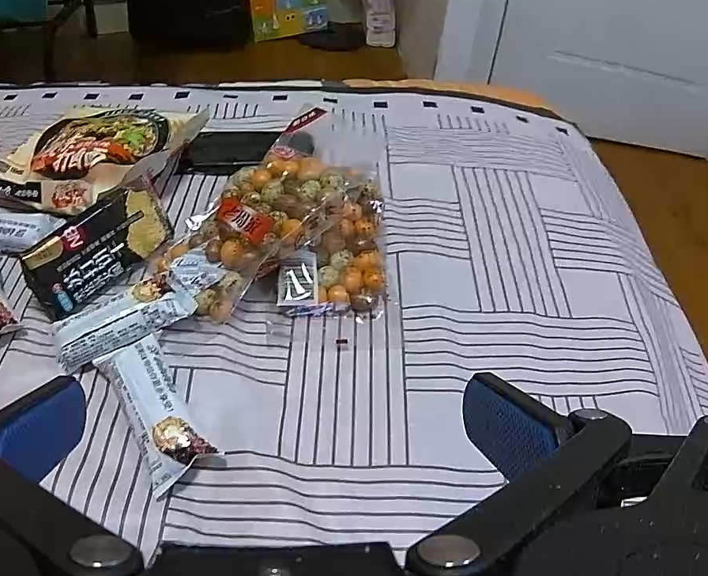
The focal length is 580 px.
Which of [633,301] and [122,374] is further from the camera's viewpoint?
[633,301]

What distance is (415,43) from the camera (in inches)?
62.46

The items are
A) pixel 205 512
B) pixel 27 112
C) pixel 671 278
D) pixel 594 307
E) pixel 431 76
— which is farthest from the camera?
pixel 431 76

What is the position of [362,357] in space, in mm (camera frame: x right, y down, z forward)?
(6, 45, 384)

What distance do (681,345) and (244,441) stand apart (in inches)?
14.65

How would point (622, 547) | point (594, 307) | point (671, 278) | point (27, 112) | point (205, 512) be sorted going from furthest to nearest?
point (671, 278) → point (27, 112) → point (594, 307) → point (205, 512) → point (622, 547)

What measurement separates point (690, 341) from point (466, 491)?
29.1 cm

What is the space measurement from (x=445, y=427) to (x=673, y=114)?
154.2 centimetres

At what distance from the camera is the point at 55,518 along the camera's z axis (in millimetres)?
60

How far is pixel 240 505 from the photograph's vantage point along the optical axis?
30.0 cm

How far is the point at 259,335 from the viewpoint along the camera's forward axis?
0.39 metres

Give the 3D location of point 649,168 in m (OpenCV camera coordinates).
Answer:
(0.852, -0.319, 1.509)

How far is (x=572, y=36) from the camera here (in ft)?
4.36

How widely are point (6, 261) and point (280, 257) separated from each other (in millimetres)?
224

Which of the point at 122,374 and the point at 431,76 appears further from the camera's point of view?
the point at 431,76

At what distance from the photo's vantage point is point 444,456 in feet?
1.10

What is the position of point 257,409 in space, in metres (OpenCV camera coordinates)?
(-0.056, 0.073, 0.346)

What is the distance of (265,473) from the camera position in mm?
316

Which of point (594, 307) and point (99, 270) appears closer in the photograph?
point (99, 270)

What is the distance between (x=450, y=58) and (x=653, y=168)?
680 millimetres

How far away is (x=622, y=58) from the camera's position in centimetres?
136.4

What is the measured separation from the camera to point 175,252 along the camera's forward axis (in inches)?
16.26

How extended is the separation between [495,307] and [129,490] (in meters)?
0.28
